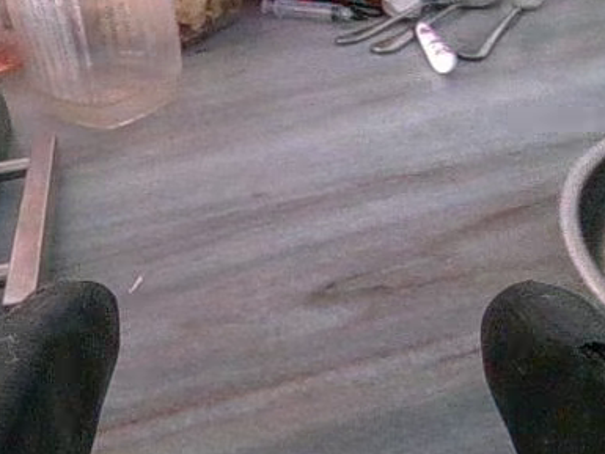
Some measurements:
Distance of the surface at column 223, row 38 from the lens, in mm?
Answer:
479 millimeters
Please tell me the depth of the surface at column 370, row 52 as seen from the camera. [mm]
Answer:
445 millimeters
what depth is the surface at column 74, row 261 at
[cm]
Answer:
24.8 centimeters
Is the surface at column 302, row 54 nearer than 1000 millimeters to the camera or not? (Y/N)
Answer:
Y
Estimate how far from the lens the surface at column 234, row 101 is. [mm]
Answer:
381 millimeters
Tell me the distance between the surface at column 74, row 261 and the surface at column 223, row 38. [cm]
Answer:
27.8 centimeters
